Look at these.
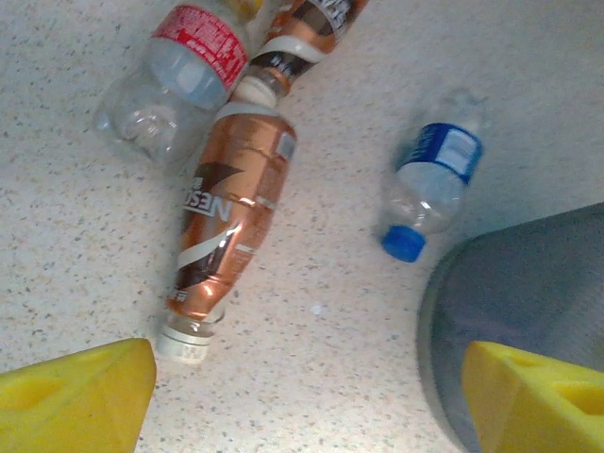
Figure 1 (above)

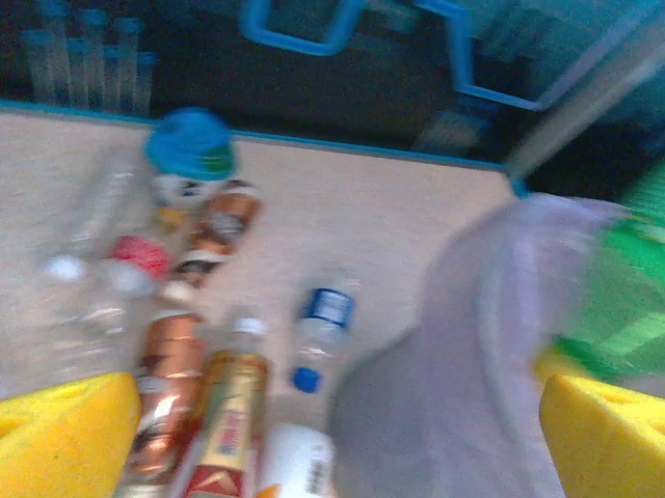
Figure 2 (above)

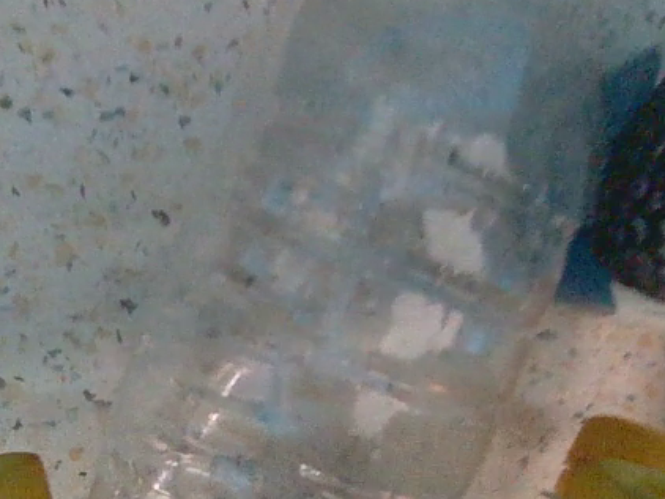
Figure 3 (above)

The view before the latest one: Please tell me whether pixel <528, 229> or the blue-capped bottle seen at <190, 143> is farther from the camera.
blue-capped bottle seen at <190, 143>
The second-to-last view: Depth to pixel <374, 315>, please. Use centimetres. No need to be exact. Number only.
55
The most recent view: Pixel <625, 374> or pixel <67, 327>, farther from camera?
pixel <625, 374>
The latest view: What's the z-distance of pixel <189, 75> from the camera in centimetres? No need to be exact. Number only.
12
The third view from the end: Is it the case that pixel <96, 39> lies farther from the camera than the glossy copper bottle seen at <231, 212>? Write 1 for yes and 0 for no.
1
